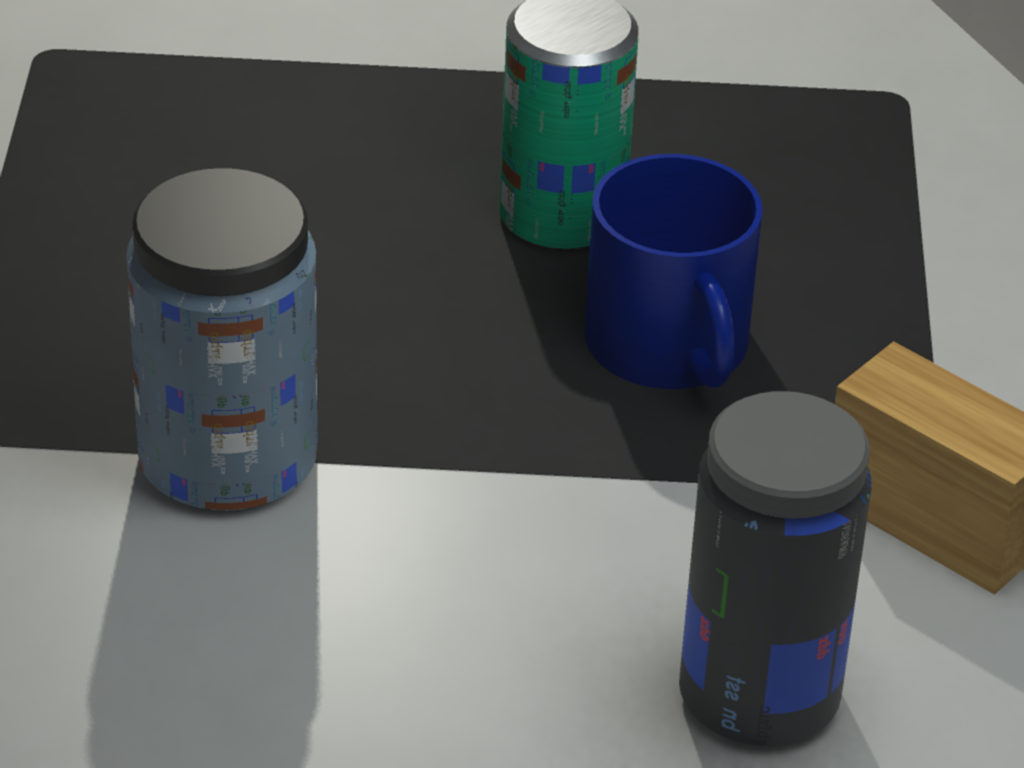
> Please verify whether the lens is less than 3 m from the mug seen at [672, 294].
yes
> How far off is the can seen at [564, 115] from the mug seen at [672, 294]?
Just about 0.12 m.
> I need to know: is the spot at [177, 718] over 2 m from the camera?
no
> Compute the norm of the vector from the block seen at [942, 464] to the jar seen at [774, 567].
About 0.16 m.
